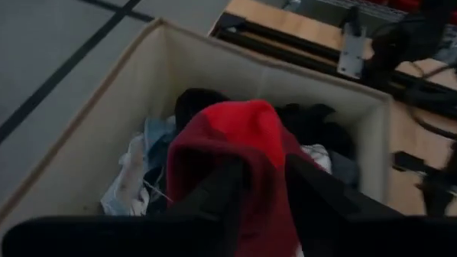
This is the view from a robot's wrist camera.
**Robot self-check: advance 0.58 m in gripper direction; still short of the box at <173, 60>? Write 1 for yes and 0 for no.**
0

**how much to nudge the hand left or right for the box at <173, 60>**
10.3 cm to the left or so.

